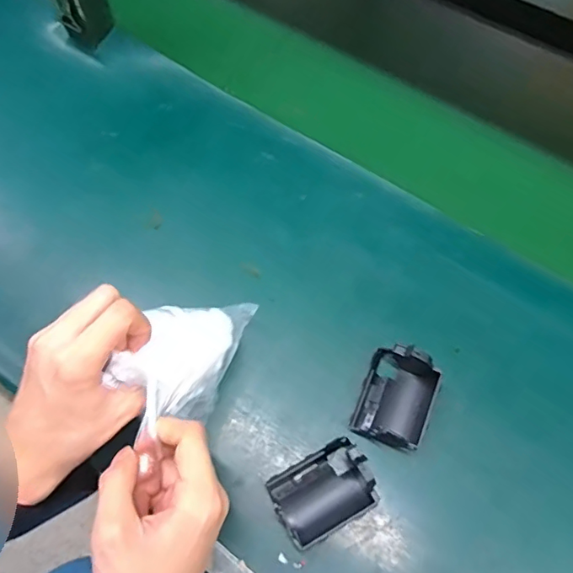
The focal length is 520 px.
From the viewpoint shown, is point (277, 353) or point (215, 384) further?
point (277, 353)

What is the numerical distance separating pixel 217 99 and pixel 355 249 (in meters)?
0.218

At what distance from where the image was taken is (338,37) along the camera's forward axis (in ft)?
3.768

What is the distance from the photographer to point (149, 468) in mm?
339

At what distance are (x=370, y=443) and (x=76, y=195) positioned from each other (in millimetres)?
366

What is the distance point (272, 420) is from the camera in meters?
0.412

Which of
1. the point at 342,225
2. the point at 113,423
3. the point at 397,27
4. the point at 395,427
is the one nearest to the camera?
the point at 113,423

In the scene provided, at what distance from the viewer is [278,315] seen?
45.2 cm

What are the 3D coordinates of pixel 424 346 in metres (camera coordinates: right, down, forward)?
(0.114, 0.050, 0.427)

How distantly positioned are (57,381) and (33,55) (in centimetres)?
46.9

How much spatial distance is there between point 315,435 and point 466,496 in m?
0.120

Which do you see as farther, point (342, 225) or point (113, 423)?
point (342, 225)

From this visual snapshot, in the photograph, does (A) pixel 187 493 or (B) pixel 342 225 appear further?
(B) pixel 342 225

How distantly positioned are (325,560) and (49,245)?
0.365 m

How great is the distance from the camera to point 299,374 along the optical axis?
1.409 feet

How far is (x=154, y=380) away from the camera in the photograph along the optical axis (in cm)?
34.3

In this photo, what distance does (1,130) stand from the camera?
1.814 ft

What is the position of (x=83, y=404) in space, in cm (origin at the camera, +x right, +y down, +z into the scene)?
(-12.7, 7.4, 32.1)

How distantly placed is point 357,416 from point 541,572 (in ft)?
0.536

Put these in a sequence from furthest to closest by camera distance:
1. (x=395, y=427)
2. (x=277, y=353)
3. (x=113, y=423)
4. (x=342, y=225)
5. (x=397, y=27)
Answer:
(x=397, y=27) → (x=342, y=225) → (x=277, y=353) → (x=395, y=427) → (x=113, y=423)

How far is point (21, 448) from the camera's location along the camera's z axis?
0.326 m

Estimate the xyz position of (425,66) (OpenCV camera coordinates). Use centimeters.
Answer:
(30.8, -49.0, 114.8)

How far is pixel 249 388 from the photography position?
1.389 ft
